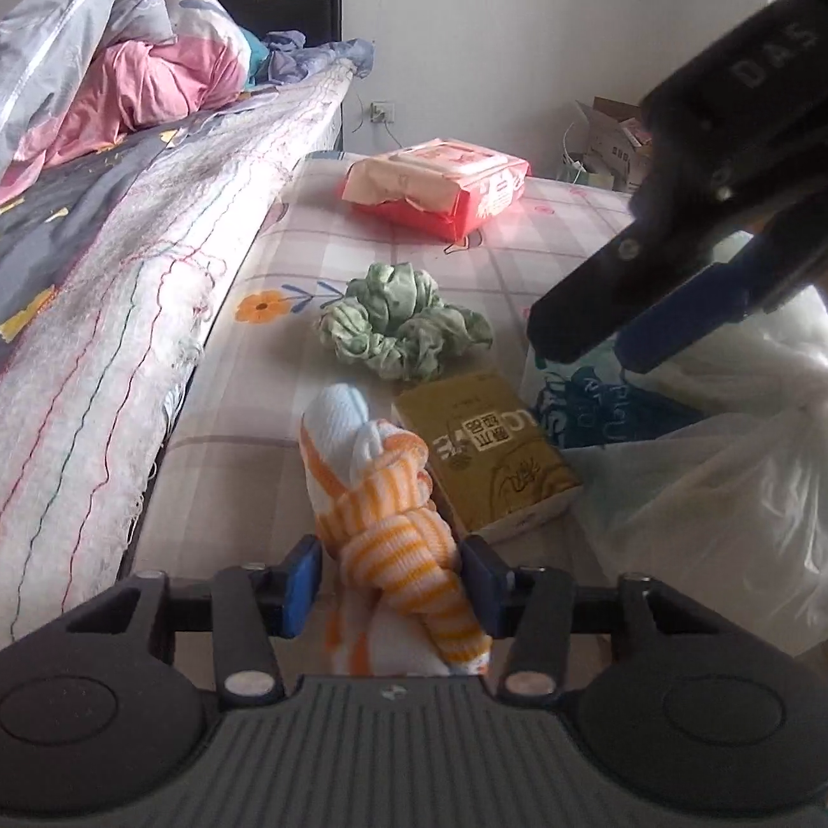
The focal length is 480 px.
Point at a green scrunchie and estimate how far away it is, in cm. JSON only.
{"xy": [400, 322], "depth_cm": 26.6}
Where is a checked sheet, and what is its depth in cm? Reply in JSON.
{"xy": [272, 440], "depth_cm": 22.5}
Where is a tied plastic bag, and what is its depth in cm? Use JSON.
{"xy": [768, 485], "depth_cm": 12.9}
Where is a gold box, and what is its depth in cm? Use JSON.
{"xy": [489, 446], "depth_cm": 19.1}
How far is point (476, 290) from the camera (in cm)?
32.4
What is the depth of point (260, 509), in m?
0.200
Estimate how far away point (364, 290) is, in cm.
25.9
